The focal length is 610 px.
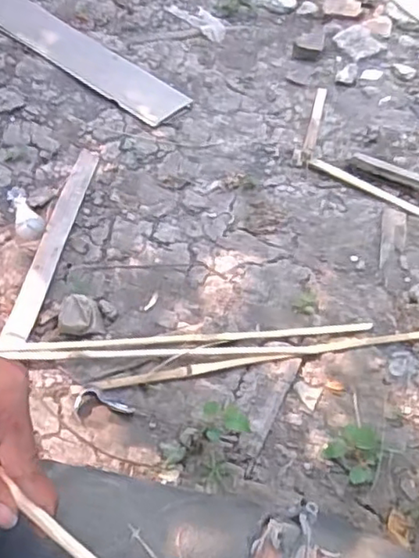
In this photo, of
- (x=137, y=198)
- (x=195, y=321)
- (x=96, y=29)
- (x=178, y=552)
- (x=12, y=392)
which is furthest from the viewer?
(x=96, y=29)

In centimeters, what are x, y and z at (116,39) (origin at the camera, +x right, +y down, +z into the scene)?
(-20.6, -53.1, 132.0)

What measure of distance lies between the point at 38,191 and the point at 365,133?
0.650 m

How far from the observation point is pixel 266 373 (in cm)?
91.3

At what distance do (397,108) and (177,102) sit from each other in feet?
1.526

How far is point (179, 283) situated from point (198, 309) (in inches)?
2.22

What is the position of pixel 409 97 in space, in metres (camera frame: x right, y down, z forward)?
(0.422, -0.386, 1.314)

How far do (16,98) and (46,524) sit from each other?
97.6 cm

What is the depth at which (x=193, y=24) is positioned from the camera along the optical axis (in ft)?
4.509

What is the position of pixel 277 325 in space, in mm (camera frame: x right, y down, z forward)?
(105, 71, 970)

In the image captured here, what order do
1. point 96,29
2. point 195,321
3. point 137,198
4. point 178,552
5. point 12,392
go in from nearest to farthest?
1. point 12,392
2. point 178,552
3. point 195,321
4. point 137,198
5. point 96,29

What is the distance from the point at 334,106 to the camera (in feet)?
4.188

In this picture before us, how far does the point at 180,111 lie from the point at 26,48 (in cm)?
36.6

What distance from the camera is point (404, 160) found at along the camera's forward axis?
1.204 metres

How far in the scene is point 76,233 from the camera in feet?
3.313

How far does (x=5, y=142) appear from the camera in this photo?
3.585 feet

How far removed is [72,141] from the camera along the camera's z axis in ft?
3.694

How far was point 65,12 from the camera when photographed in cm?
135.8

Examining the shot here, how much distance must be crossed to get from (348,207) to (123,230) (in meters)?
0.412

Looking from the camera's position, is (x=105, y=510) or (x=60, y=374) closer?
(x=105, y=510)

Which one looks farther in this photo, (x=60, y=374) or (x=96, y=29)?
(x=96, y=29)

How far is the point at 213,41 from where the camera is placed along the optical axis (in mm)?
1343
